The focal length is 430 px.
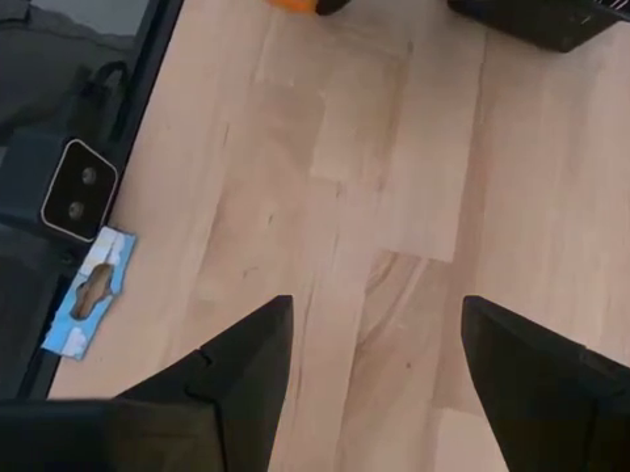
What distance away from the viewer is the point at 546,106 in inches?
10.40

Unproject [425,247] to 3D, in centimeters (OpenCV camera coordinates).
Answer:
(6.4, 0.6, 24.3)

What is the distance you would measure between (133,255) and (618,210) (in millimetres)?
288

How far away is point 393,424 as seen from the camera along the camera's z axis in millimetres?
220

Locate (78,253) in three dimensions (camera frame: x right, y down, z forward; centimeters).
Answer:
(-12.3, 0.9, 23.0)

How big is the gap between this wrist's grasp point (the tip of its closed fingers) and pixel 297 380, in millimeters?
134

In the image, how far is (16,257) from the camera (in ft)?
0.769

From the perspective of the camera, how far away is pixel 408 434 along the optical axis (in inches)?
8.63

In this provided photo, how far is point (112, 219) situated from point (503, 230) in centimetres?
22.4

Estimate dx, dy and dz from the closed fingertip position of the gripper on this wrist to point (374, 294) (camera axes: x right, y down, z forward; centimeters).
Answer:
(1.5, 1.3, 12.8)

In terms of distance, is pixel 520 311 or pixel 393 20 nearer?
pixel 520 311

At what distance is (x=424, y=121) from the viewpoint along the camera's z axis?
0.261m

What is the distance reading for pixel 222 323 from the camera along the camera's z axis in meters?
0.232

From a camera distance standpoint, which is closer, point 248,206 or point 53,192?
point 53,192

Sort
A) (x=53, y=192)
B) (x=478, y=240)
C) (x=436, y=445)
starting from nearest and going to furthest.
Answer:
(x=53, y=192), (x=436, y=445), (x=478, y=240)

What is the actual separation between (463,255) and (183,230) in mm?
160

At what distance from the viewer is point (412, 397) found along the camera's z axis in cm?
22.3

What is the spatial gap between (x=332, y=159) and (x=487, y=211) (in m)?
0.097

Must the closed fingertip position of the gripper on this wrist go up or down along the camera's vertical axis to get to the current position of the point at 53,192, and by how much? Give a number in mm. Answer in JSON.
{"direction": "up", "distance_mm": 39}

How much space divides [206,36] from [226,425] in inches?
10.47

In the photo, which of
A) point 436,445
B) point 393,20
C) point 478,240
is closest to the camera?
point 436,445

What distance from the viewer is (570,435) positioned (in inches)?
2.49

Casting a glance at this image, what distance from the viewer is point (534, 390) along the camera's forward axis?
7.2 centimetres

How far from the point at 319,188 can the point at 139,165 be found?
0.341ft

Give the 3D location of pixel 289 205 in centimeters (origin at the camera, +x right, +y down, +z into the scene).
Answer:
(-1.4, -1.8, 24.8)

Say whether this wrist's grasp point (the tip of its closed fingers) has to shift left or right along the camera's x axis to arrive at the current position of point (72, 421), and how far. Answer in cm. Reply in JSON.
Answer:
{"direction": "left", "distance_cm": 3.8}
